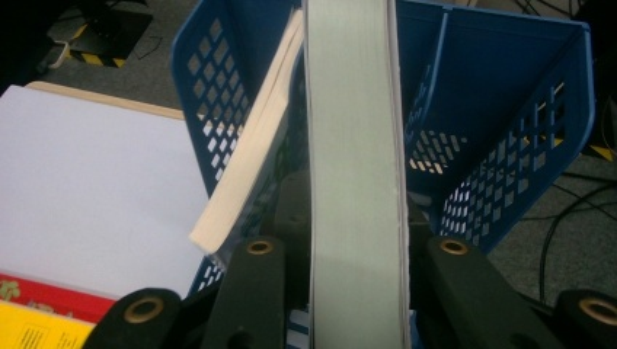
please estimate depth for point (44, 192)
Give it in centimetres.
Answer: Close to 47.4 centimetres.
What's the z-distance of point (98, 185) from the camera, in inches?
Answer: Looks like 18.7 inches.
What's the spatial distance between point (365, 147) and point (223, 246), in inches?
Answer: Roughly 4.7 inches in a straight line.
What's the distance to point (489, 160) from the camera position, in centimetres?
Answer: It's 29.1 centimetres away.
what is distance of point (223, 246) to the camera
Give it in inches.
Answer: I'd say 6.5 inches.
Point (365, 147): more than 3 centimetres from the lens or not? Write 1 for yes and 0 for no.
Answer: 1
